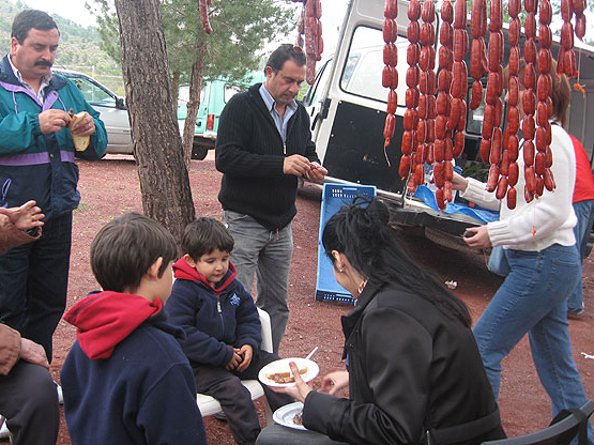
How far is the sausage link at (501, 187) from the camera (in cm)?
306.6
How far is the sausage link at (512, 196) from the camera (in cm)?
302.0
